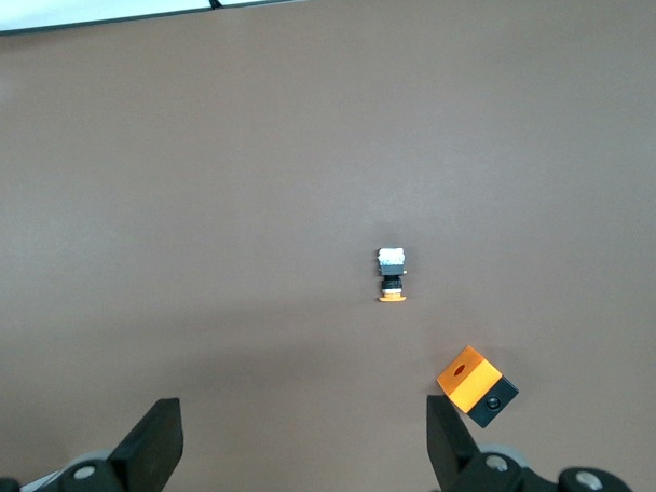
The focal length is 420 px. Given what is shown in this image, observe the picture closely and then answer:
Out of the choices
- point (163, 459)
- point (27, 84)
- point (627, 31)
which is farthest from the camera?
point (27, 84)

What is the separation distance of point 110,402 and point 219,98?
0.498 metres

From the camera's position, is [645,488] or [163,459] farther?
[645,488]

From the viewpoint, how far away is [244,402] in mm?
636

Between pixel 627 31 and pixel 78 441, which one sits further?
pixel 78 441

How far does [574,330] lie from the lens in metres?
0.611

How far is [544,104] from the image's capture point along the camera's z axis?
60.5cm

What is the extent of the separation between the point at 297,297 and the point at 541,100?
1.511ft

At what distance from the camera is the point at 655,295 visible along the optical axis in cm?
60.5

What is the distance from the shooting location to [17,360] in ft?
2.131

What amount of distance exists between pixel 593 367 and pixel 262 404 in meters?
0.501

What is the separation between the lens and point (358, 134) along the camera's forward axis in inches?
24.37

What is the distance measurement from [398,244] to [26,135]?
1.943ft

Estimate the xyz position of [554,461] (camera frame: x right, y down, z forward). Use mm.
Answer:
(342, 326, 617)

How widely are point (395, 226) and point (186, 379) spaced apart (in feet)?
1.300

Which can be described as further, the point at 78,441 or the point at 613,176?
the point at 78,441

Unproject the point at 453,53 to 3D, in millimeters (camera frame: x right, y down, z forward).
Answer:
(184, -282, 609)

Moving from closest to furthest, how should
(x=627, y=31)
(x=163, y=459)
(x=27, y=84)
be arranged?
(x=163, y=459) < (x=627, y=31) < (x=27, y=84)

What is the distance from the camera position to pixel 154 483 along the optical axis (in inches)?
4.99

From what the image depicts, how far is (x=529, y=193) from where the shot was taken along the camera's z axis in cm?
61.0

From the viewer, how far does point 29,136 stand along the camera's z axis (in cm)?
64.1

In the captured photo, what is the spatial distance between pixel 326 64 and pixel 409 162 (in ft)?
0.623

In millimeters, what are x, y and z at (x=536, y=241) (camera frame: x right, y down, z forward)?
(308, -7, 611)
